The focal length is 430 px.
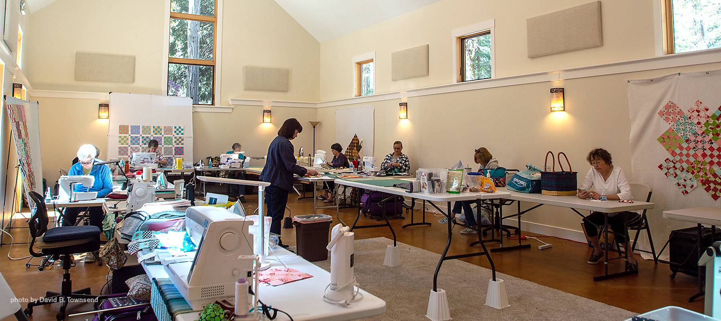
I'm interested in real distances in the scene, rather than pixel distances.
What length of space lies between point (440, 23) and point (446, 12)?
8.5 inches

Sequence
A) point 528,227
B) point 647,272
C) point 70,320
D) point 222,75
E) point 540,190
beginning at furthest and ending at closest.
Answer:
1. point 222,75
2. point 528,227
3. point 540,190
4. point 647,272
5. point 70,320

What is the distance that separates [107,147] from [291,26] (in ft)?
16.2

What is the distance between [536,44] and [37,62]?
9.18 meters

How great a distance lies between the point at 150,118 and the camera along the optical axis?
920 centimetres

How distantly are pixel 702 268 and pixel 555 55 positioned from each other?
3.31 meters

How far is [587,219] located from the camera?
4.30 meters

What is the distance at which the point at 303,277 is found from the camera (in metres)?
1.87

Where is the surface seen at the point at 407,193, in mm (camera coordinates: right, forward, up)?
(375, 3418, -260)

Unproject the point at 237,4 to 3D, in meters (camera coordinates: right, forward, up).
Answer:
(-2.88, 10.02, 3.64)

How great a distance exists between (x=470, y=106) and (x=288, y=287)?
18.5ft

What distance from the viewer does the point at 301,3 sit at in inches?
385

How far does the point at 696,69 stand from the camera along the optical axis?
4449 mm

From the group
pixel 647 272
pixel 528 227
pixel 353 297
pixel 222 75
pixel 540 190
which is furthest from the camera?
pixel 222 75

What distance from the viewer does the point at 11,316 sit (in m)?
2.99

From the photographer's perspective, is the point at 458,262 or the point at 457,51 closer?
the point at 458,262

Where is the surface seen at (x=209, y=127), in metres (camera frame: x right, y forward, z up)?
(-3.46, 9.85, 0.76)

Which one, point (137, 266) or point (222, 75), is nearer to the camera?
point (137, 266)

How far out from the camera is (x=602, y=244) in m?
4.76

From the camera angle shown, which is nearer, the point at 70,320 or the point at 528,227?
the point at 70,320

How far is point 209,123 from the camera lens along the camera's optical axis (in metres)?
9.85

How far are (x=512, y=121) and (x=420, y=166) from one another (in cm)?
207

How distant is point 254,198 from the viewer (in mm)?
9391
